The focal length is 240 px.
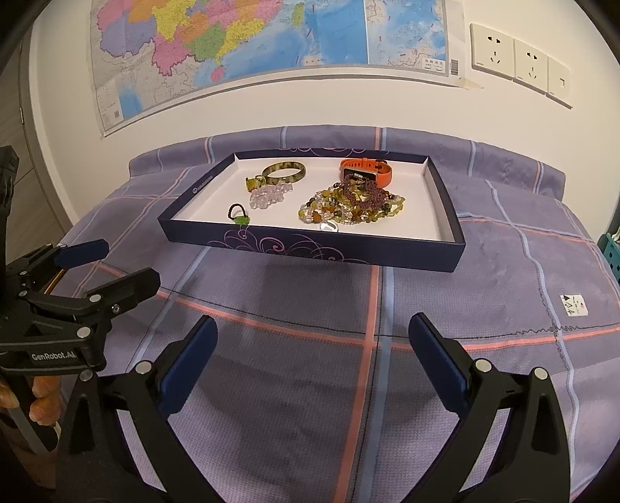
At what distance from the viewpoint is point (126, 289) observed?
101mm

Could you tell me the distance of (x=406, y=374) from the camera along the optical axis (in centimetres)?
12.0

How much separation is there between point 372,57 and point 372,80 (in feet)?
0.138

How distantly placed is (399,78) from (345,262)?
12.82 inches

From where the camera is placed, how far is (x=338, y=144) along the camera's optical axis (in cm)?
37.4

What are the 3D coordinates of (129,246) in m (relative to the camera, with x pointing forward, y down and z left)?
(0.242, -0.004, 0.237)

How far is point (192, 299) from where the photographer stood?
0.583 feet

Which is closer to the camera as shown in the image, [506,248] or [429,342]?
[429,342]

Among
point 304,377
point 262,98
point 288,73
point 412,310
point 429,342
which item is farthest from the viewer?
point 262,98

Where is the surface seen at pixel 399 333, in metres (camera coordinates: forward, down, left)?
(0.142, 0.055, -0.057)

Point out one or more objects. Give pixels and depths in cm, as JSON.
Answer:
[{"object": "checked purple bedspread", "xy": [270, 387], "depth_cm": 12.3}]

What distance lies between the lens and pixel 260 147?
0.409 meters

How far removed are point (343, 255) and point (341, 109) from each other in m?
0.298

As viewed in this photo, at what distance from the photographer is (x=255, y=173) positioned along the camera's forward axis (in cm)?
33.7

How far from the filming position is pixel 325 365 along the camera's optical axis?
13.2cm

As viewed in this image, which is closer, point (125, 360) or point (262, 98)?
point (125, 360)

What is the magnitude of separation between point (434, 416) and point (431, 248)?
11.7 centimetres

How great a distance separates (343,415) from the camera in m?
0.107
